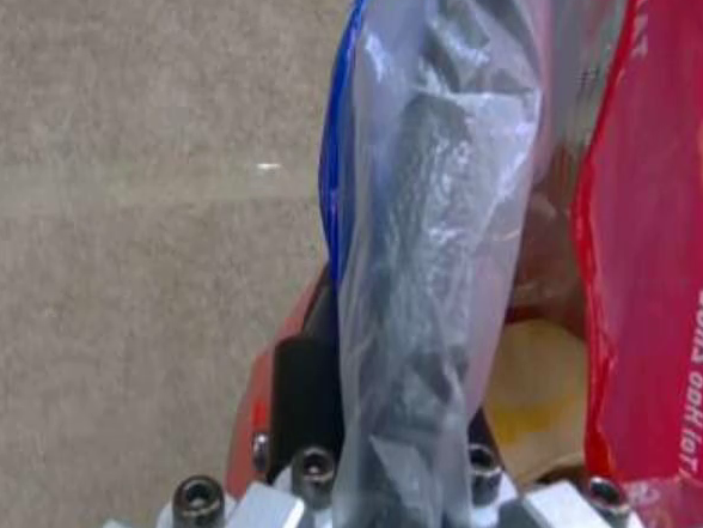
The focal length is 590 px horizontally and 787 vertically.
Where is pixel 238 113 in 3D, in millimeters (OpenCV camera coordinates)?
(-112, -111, 578)

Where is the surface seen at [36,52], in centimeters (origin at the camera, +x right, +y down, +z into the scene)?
(-30.0, -15.1, 54.4)

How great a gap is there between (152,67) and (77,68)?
0.230 feet

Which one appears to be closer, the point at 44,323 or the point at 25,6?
the point at 44,323

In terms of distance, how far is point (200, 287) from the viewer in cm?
48.0

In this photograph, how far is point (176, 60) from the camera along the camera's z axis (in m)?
0.59

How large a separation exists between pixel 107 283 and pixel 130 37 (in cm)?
22.2

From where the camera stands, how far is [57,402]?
0.41 m

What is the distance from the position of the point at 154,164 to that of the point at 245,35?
169mm

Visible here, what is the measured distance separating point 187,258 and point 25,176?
148 millimetres

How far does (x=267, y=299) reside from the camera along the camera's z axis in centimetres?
49.3

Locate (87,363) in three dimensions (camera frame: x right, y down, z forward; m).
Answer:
(-0.200, 0.056, 0.426)

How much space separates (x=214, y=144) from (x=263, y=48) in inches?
4.74

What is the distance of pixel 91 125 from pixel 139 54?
0.281 feet

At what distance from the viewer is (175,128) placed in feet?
1.79

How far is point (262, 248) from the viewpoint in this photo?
51.5cm

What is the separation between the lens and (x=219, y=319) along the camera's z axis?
0.47m

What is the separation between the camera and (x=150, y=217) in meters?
0.50

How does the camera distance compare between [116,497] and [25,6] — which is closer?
[116,497]

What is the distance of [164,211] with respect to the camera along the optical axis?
503mm

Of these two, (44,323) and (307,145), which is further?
(307,145)
